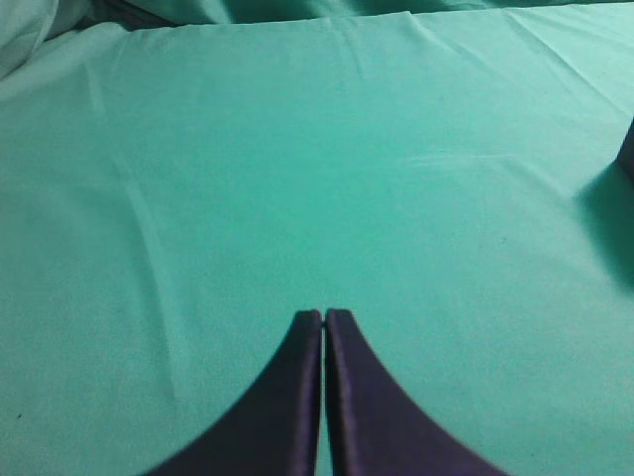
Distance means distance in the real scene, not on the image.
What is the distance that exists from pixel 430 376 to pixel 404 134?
0.747ft

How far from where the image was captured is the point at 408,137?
0.417 m

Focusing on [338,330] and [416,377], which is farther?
[416,377]

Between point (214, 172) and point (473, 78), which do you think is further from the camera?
point (473, 78)

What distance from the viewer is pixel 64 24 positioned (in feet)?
1.913

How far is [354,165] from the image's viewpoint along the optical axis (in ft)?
1.284

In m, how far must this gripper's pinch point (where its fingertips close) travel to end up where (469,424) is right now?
0.150

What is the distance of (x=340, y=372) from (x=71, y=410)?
22.2 cm

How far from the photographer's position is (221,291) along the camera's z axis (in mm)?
304

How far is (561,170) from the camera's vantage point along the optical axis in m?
0.377

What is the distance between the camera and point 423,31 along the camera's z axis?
22.25 inches

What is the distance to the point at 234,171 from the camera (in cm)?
39.4

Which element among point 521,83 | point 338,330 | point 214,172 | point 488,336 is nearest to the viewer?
point 338,330

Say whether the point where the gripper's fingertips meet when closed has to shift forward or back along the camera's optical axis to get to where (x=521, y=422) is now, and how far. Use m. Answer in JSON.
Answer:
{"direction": "forward", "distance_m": 0.114}

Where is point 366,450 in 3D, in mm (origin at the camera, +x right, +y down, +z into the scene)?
(6, 30, 64)

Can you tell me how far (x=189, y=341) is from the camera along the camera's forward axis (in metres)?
0.278

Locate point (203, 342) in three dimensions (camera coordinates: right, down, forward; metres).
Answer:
(-0.064, 0.068, 0.277)

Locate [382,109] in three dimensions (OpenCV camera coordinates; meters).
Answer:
(0.061, -0.104, 0.451)

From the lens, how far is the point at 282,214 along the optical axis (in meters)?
0.353

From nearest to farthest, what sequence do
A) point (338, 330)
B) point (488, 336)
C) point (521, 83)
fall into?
point (338, 330) < point (488, 336) < point (521, 83)

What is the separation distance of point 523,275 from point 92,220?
297 mm

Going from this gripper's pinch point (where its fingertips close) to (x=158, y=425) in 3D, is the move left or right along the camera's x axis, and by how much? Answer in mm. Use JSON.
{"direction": "left", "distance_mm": 81}

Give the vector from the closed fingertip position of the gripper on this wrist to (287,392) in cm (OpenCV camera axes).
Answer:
(-0.7, -0.4, -4.0)

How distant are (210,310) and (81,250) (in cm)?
11.1

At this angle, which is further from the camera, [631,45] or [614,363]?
[631,45]

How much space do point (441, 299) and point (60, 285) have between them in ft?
0.784

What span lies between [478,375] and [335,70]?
1.162 ft
